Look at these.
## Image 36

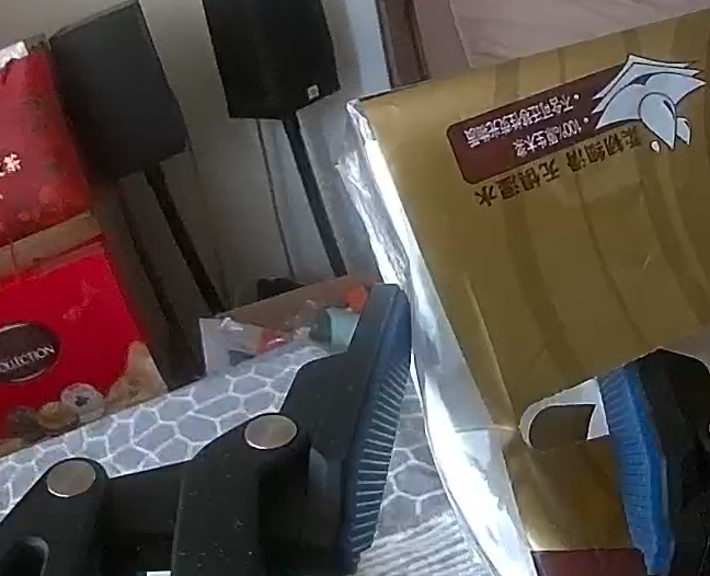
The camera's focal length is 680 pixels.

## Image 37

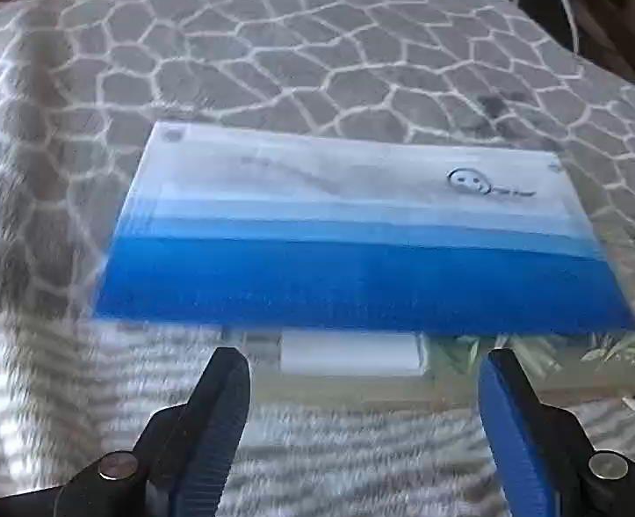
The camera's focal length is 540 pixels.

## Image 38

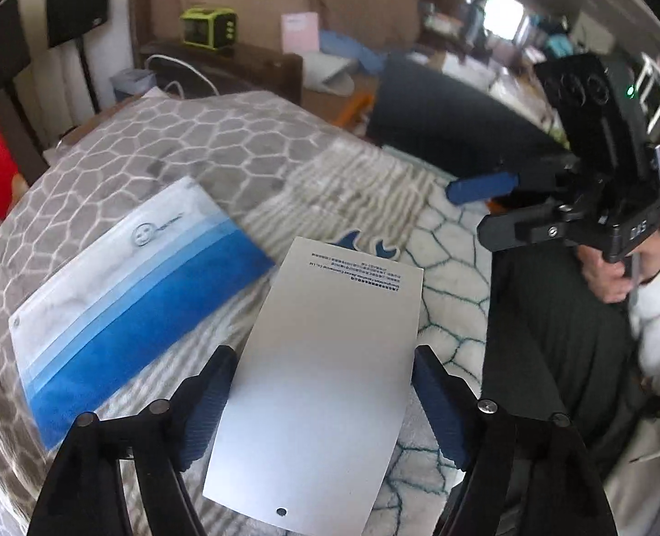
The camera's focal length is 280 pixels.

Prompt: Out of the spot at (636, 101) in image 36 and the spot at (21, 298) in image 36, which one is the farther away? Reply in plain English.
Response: The spot at (21, 298) in image 36 is the more distant one.

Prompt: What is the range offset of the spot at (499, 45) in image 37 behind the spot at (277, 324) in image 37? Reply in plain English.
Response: 141 millimeters more distance.

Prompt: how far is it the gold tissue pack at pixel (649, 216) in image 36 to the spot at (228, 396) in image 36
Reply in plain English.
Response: That's roughly 461 millimeters.

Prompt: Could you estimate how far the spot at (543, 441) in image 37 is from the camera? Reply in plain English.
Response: 82 millimeters.

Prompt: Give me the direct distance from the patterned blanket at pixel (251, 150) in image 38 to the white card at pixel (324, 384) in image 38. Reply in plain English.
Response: Just about 176 millimeters.

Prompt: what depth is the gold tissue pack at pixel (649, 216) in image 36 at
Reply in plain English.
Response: The camera is 83 millimeters from the gold tissue pack at pixel (649, 216) in image 36.

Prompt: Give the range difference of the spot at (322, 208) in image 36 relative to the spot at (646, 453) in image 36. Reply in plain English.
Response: 1078 millimeters, approximately.

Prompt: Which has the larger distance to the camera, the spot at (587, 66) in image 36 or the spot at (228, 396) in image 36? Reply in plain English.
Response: the spot at (228, 396) in image 36

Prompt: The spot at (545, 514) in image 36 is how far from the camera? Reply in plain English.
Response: Its depth is about 91 millimeters.

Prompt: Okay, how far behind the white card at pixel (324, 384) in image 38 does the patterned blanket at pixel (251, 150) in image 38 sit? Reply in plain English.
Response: 93 millimeters more distance.

